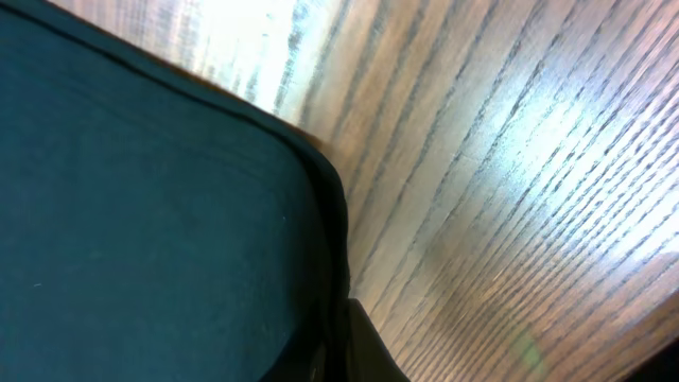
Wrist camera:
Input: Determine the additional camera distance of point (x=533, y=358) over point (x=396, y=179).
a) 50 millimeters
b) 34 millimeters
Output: b) 34 millimeters
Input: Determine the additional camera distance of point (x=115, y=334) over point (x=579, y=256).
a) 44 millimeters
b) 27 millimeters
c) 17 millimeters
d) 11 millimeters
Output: a) 44 millimeters
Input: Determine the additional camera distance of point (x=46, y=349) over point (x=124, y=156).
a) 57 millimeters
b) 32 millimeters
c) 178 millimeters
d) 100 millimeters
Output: a) 57 millimeters
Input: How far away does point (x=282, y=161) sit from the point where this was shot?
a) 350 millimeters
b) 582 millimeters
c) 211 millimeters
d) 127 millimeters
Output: d) 127 millimeters
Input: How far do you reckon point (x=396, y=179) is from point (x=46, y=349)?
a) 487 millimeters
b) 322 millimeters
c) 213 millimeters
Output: c) 213 millimeters
